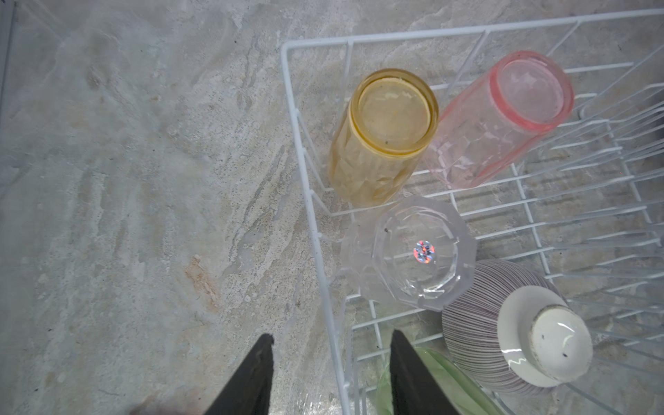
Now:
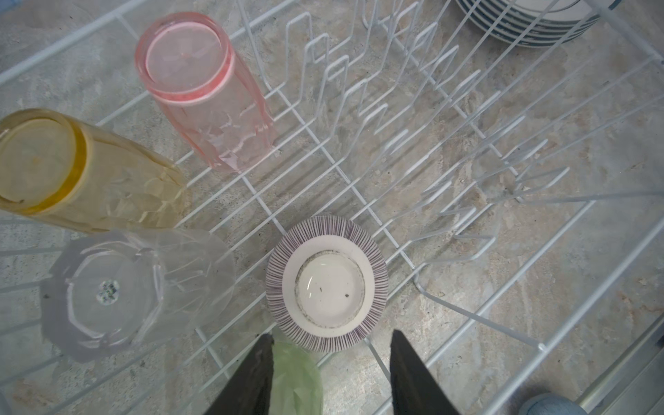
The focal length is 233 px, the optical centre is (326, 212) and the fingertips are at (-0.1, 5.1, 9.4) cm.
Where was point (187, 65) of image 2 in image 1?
[523, 93]
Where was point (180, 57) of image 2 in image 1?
[520, 83]
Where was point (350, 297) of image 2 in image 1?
[568, 359]
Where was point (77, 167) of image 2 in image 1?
[423, 141]
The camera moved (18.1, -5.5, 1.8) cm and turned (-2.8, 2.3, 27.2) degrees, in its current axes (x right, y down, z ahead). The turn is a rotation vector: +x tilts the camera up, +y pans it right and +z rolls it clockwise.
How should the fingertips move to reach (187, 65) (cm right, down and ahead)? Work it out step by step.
In image 1: (523, 93)
Lens distortion: small
Without the rotation = (523, 93) rotated by (2.8, -2.3, -27.2) degrees = (436, 6)
Parallax in x = 436 - 187 = 249 px
Pixels from centre = 436 - 326 = 110 px
Depth = (focal length * move right - pixels from centre * move ahead) / parallax = (233 * 18.1 - 110 * 1.8) / 249 = (4217.3 - 198) / 249 = 4019.3 / 249 = 16.1 cm
Right of the camera ≈ -9.6 cm
Down from the camera ≈ -9.6 cm
Offset = (right, down, depth) - fingertips = (-9.6, -9.6, 16.1) - (-0.1, 5.1, 9.4) = (-9.5, -14.7, 6.7) cm
Between the fingers? no
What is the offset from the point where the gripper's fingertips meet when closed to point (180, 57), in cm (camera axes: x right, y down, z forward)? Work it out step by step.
In image 1: (520, 83)
Lens distortion: small
Without the rotation = (520, 83) rotated by (2.8, -2.3, -27.2) degrees = (429, -2)
Parallax in x = 429 - 180 = 249 px
Pixels from centre = 429 - 326 = 103 px
Depth = (focal length * move right - pixels from centre * move ahead) / parallax = (233 * 18.1 - 103 * 1.8) / 249 = (4217.3 - 185.4) / 249 = 4031.9 / 249 = 16.2 cm
Right of the camera ≈ -10.2 cm
Down from the camera ≈ -10.1 cm
Offset = (right, down, depth) - fingertips = (-10.2, -10.1, 16.2) - (-0.1, 5.1, 9.4) = (-10.1, -15.2, 6.8) cm
Between the fingers? no
